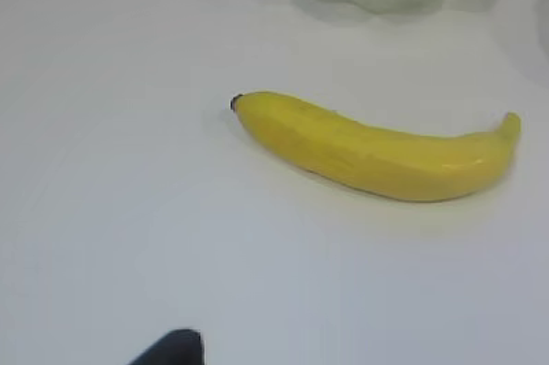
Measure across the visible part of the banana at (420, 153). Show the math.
Actual size: about 17.1 cm
Endpoints: (253, 139), (512, 162)
Size in the image = sqrt((512 - 253)^2 + (162 - 139)^2) = 260 px
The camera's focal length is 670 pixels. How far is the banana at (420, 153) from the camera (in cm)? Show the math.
Distance from the camera = focal length * actual size / size in the image = 670 * 17.1 / 260 = 44.1 cm
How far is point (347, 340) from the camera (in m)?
0.372
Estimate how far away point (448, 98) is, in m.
0.500
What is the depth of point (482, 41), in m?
0.543
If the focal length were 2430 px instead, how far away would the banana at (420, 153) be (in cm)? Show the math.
Distance from the camera = focal length * actual size / size in the image = 2430 * 17.1 / 260 = 159.8 cm
